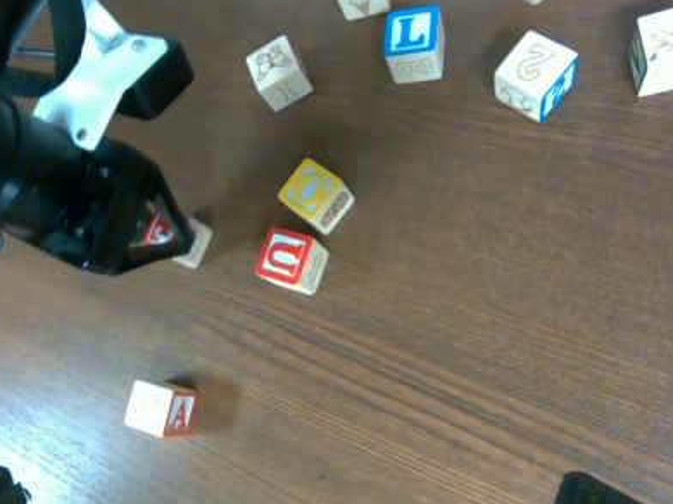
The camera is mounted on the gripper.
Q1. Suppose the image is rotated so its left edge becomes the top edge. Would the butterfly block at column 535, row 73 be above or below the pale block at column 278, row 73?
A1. below

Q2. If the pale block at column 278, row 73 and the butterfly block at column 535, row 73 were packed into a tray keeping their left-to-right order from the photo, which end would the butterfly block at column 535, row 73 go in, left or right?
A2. right

